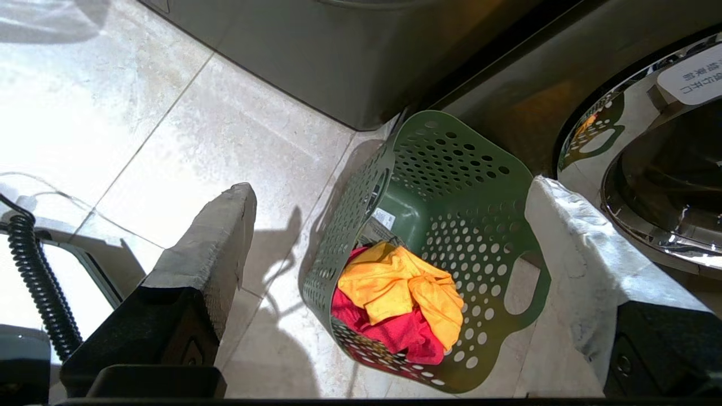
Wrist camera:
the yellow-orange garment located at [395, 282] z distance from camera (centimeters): 59
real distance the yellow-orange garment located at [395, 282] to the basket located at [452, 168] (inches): 10
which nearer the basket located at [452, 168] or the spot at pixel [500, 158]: spot at pixel [500, 158]
